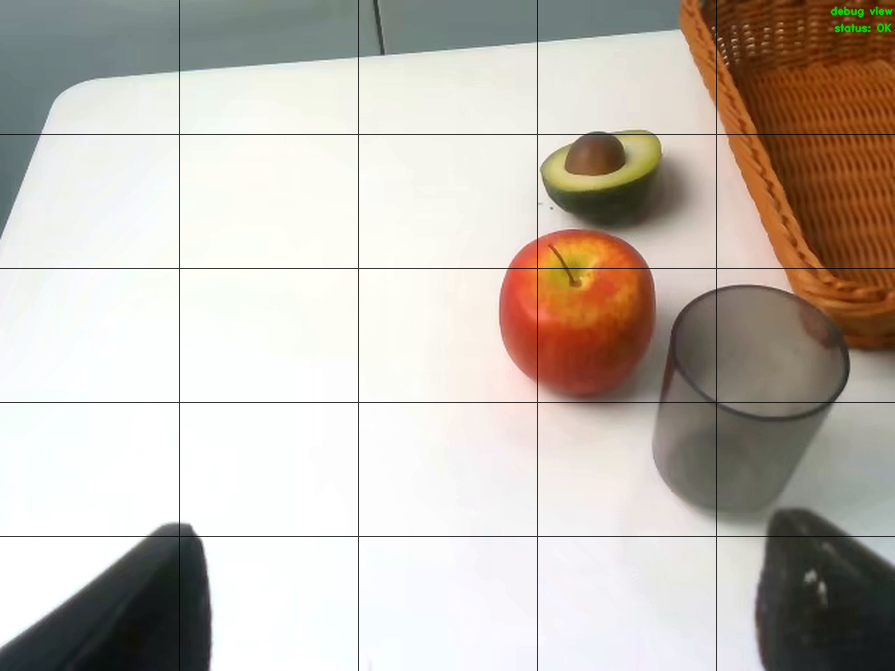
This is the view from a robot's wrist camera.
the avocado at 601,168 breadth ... 7 centimetres
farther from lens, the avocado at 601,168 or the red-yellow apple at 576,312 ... the avocado
